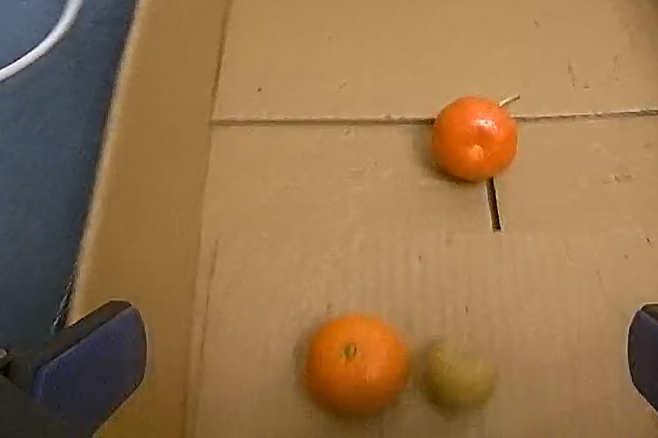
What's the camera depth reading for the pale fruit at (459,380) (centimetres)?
26.7
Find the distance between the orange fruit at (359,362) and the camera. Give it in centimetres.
26.0
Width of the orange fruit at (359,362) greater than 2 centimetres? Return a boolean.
True
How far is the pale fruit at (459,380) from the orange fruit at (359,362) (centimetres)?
3.9
